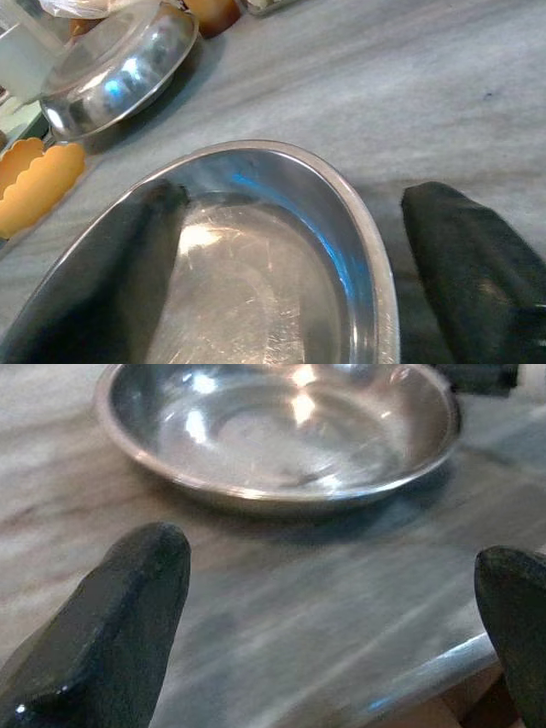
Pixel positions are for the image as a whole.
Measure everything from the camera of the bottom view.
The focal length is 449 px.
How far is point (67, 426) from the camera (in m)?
0.196
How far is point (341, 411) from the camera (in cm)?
21.9
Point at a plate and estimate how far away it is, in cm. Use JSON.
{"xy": [275, 418], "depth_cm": 21.3}
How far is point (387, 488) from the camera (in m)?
0.155
